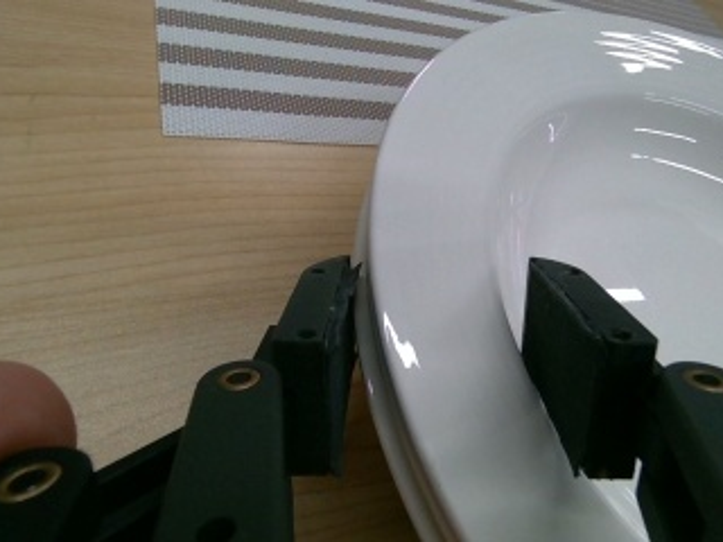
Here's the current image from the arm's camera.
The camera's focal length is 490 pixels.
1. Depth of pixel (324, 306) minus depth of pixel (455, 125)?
Roughly -28 mm
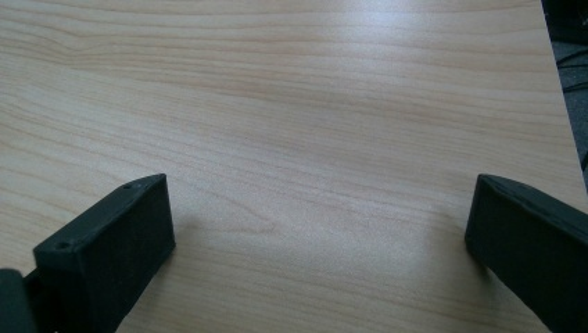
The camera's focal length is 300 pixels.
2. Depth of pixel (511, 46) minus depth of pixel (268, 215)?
Roughly 34 mm
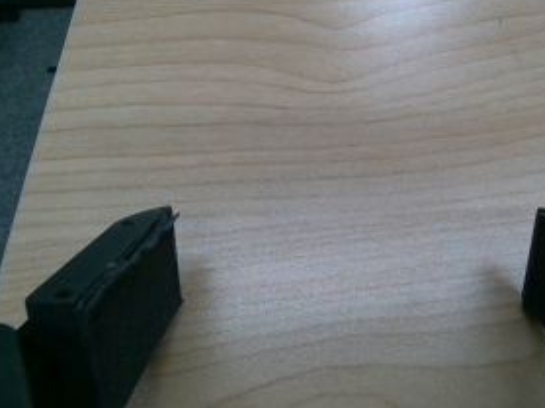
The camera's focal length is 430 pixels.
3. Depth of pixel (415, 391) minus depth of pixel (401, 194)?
Roughly -23 mm
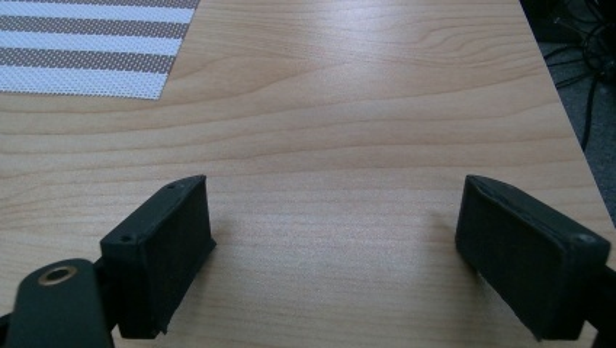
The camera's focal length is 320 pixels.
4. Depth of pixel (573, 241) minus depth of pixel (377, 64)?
Roughly -84 mm
